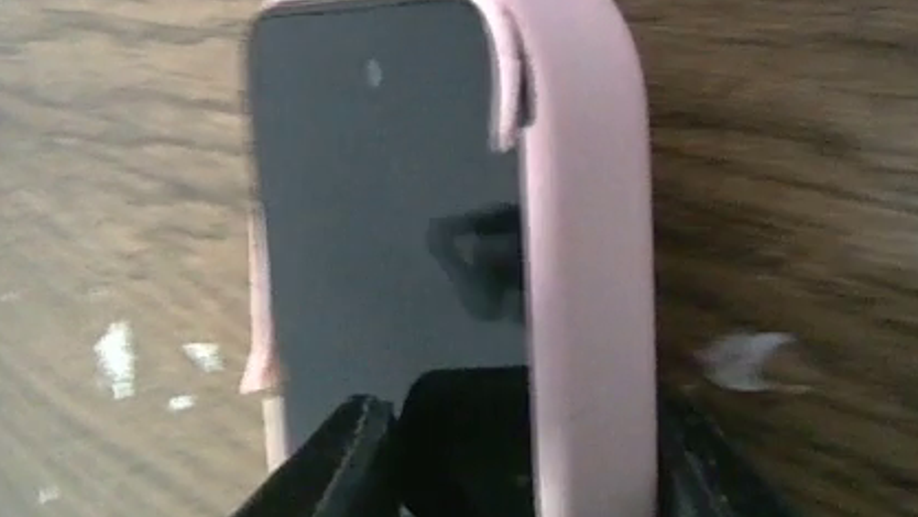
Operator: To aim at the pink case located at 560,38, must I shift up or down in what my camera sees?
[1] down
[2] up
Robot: 2
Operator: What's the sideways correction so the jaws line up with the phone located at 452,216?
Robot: 7 mm left
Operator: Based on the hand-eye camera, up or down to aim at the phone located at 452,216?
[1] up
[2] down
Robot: 1
